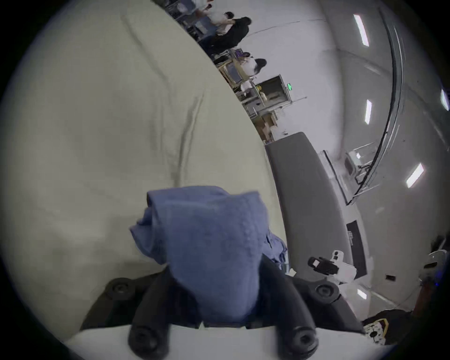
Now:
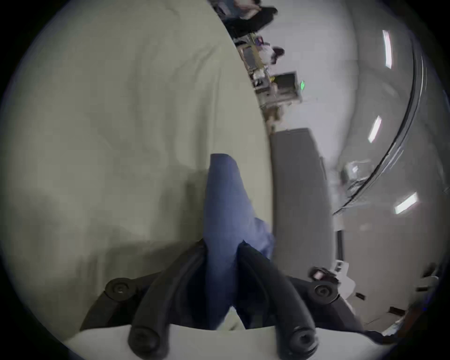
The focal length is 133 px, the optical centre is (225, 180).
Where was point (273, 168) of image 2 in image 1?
[274, 178]
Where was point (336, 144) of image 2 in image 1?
[335, 135]
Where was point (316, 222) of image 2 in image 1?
[323, 221]
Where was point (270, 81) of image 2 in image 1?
[257, 91]
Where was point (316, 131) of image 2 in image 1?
[311, 128]
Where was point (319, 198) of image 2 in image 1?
[323, 198]
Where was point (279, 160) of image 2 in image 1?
[279, 169]
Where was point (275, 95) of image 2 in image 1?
[264, 102]
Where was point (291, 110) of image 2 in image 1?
[284, 112]
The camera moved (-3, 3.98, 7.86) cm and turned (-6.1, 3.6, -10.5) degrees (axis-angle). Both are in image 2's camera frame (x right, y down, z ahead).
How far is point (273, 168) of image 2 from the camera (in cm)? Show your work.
Same point in image 1: (274, 178)
Lens distortion: small
Without the rotation = (274, 178) rotated by (6.1, -3.6, 10.5) degrees = (266, 172)
Parallax in x = 266 − 273 = -7 px, too small to triangulate
Depth ≈ 119.1 cm
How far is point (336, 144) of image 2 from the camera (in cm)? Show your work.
Same point in image 1: (335, 135)
Lens distortion: too large to triangulate
Depth ≈ 645.4 cm
